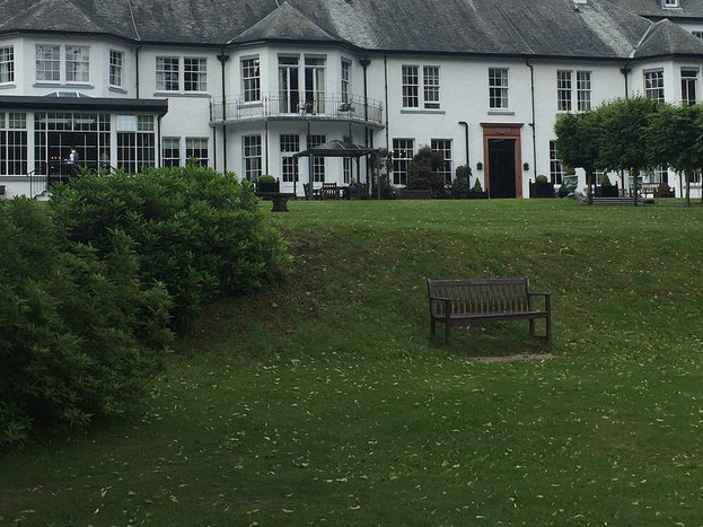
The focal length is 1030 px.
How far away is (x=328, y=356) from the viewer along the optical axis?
1310 cm

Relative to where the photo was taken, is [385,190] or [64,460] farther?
[385,190]

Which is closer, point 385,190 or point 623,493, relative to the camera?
point 623,493

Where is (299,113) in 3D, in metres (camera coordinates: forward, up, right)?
(37.54, 5.52, -1.90)

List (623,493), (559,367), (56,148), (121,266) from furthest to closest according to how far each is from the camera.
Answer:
(56,148) > (559,367) > (121,266) > (623,493)

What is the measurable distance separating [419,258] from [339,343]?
3.39 m

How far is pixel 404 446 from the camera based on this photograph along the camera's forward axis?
8.37 metres

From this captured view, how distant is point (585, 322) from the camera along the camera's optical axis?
15117mm

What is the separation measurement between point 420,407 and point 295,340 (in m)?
3.90

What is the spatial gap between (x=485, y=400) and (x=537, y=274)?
6.68 metres

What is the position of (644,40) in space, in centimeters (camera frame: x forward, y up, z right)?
(4363, 968, 1271)

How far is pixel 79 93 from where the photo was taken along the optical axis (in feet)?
118

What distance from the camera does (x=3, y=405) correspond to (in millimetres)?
8302

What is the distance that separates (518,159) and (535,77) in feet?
11.8

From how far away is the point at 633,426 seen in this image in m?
9.08

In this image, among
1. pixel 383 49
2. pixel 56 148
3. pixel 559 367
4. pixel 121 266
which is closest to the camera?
pixel 121 266

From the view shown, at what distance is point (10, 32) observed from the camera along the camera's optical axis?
35301mm

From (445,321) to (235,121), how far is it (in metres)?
25.4

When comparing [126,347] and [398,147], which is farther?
[398,147]

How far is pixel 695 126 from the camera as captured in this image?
1188 inches

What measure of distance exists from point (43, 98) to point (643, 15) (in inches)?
1127

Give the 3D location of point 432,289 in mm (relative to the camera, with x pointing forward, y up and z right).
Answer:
(14122, -346, 1118)

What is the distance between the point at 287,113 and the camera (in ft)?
123
